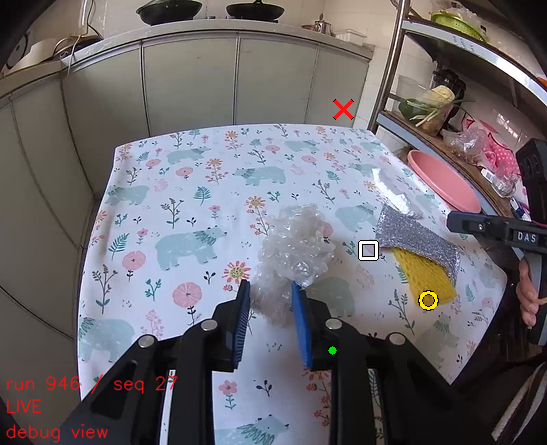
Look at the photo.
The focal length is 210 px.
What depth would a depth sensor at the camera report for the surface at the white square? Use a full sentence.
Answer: The surface at the white square appears at a camera distance of 19.4 centimeters.
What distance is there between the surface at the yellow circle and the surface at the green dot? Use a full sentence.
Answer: The 3D distance between the surface at the yellow circle and the surface at the green dot comes to 14.3 centimeters.
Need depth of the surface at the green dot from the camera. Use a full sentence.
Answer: The surface at the green dot is at a depth of 6.9 centimeters.
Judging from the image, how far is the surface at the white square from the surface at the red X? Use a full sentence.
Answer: Taking depth into account, the surface at the white square and the surface at the red X are 117.6 centimeters apart.
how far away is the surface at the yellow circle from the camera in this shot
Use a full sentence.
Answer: The camera's distance to the surface at the yellow circle comes out to 14.5 centimeters.
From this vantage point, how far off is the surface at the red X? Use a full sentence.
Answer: The distance from the camera to the surface at the red X is 104.3 centimeters.
